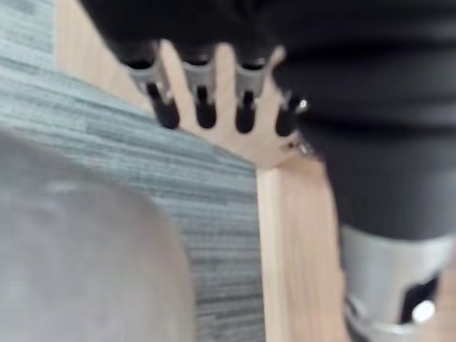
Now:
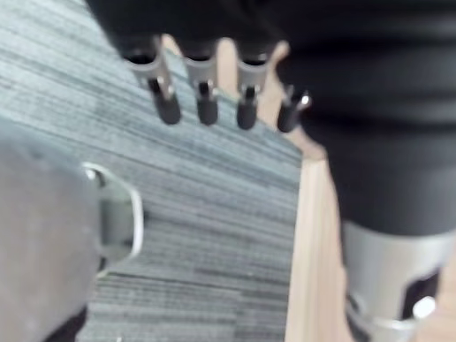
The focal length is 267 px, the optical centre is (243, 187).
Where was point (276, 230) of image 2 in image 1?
[240, 244]
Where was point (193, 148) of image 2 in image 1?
[140, 180]
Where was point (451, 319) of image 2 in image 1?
hidden
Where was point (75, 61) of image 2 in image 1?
out of view
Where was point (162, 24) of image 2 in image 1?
on the gripper
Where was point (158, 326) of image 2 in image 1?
out of view
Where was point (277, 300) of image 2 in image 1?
[252, 314]
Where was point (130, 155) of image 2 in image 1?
hidden
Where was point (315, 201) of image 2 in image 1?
[273, 210]
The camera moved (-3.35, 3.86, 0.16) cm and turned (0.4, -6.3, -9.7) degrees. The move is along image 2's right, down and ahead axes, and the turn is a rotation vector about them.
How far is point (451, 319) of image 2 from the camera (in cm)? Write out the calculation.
Match in image 1: hidden, so can't triangulate
Estimated depth ~ 57.4 cm
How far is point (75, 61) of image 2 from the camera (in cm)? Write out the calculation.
Match in image 1: out of view, so can't triangulate
Estimated depth ~ 42.6 cm
